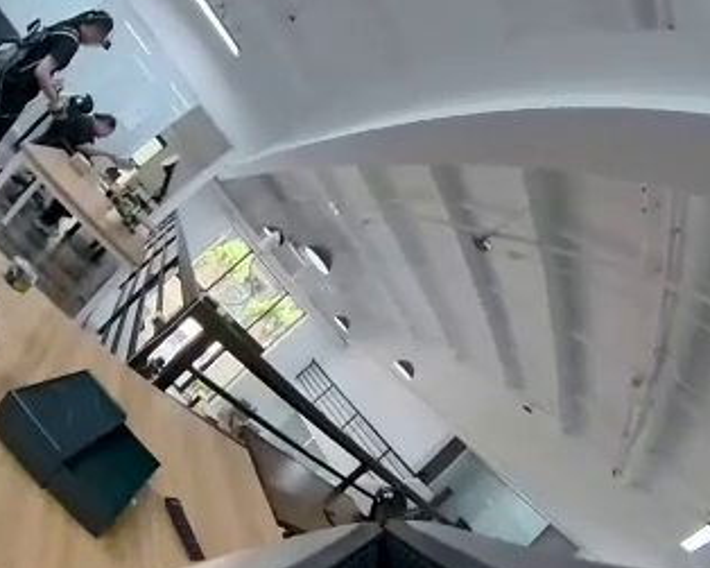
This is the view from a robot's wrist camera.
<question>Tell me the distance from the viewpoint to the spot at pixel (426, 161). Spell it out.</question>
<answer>One hundred fifty-six centimetres.</answer>
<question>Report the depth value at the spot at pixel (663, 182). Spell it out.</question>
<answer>Seventy-one centimetres.</answer>
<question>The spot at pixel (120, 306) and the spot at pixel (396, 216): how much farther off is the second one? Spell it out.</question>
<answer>Two hundred eighty-nine centimetres.</answer>
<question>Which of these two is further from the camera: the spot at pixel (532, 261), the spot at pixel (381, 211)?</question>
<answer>The spot at pixel (381, 211).</answer>
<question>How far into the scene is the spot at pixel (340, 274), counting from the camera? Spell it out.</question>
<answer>Seven hundred thirty centimetres.</answer>
